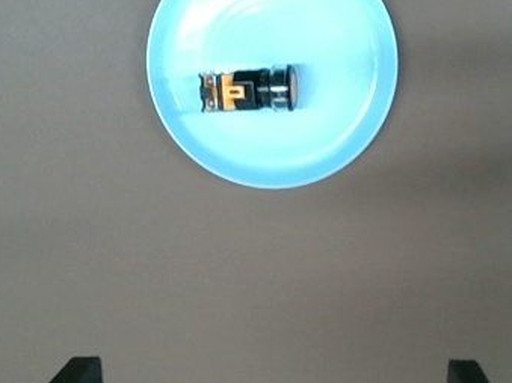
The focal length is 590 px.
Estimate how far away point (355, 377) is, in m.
0.513
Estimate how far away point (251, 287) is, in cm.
49.3
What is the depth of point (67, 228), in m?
0.482
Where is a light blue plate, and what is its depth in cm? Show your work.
Position in the image: (262, 2)
Opposite edges: (147, 61), (396, 61)
Apparent span = 396 - 147 = 249 px
True span: about 18.4 cm
Depth = focal length * true span / apparent span = 590 * 18.4 / 249 = 43.6 cm
